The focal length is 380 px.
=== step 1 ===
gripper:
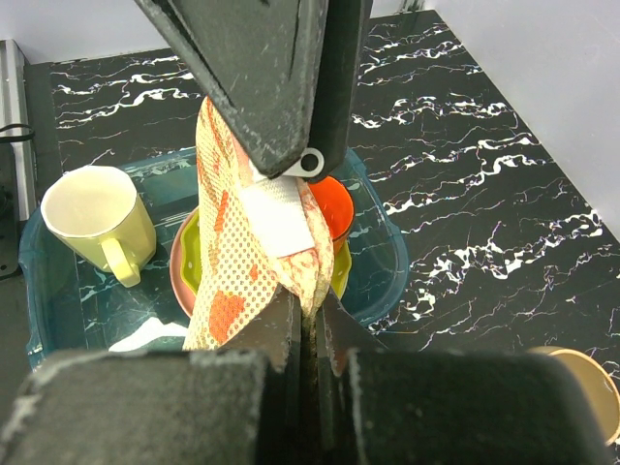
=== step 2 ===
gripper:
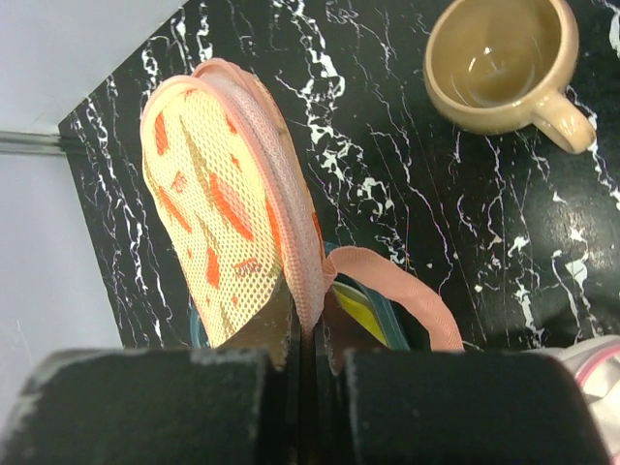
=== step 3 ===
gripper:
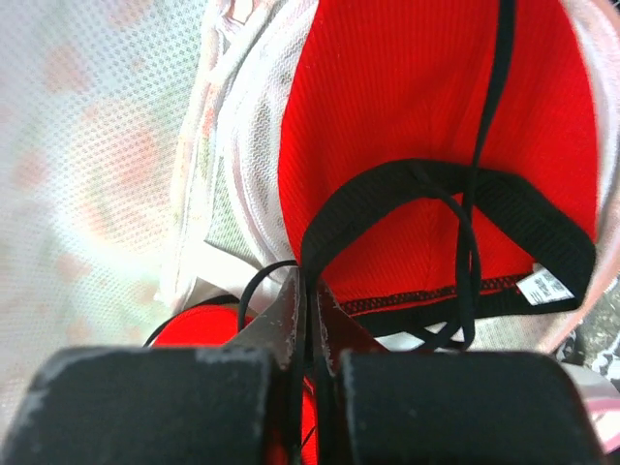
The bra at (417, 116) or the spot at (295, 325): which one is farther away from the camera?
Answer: bra at (417, 116)
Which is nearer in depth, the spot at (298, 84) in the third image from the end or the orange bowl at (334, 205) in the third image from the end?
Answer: spot at (298, 84) in the third image from the end
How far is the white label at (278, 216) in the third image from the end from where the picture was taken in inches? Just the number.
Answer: 4.2
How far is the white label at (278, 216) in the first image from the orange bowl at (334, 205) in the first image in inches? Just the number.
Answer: 11.8
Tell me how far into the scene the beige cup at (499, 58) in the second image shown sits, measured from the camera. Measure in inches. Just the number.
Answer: 12.4
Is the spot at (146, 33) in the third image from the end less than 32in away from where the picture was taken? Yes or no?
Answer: Yes
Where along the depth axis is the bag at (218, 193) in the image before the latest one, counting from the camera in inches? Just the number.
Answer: 6.1
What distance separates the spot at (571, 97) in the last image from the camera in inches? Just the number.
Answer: 5.4
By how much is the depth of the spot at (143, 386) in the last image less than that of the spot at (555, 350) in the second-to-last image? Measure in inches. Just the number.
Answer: 10.8
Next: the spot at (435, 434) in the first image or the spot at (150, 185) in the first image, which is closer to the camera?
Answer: spot at (435, 434) in the first image
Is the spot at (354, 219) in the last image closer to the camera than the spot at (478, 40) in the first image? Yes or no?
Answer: Yes
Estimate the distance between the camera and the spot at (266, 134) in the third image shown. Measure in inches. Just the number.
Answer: 5.8
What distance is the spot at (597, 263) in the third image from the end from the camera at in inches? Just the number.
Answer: 20.6
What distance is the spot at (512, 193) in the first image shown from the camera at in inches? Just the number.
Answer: 22.1
